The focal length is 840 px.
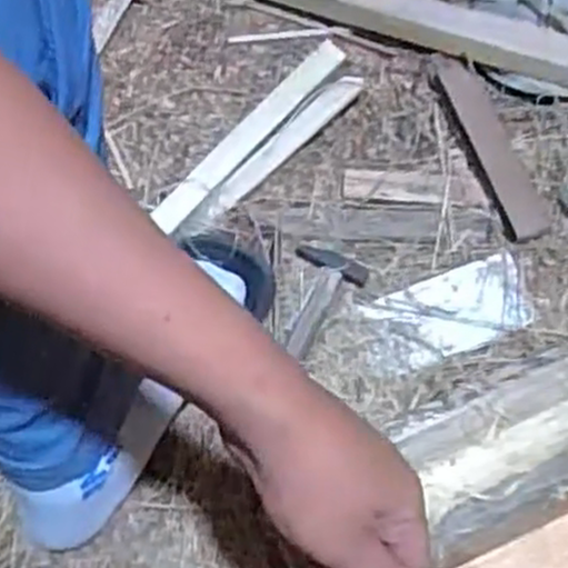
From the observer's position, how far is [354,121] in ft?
2.746

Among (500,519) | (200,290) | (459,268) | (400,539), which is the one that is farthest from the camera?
(459,268)

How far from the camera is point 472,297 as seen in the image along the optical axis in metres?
0.769

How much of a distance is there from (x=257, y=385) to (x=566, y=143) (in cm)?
55.8

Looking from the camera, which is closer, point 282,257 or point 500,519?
point 500,519

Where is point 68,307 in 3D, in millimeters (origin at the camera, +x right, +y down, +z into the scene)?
(-82, 8, 322)

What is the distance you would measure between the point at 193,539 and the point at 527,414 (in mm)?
310

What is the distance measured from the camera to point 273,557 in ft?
2.201

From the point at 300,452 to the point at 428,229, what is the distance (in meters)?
0.458

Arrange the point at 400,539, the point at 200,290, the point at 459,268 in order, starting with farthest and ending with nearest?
the point at 459,268 → the point at 400,539 → the point at 200,290

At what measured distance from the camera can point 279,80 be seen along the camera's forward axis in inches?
33.00

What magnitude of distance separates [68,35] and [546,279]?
0.532 metres

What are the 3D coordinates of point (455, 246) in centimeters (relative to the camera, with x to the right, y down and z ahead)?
(16.0, -3.6, 78.5)

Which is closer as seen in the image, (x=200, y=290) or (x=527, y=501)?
(x=200, y=290)

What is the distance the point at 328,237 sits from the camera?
801 millimetres

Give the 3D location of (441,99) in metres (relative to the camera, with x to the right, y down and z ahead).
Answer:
(0.160, -0.186, 0.830)

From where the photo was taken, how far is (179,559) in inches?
27.22

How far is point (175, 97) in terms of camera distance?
83.9 centimetres

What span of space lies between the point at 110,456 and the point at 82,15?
0.358 metres

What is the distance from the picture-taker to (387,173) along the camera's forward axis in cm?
81.5

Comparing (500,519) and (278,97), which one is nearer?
(500,519)

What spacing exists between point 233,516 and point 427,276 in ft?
0.892

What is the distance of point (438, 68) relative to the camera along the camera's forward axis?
2.704ft
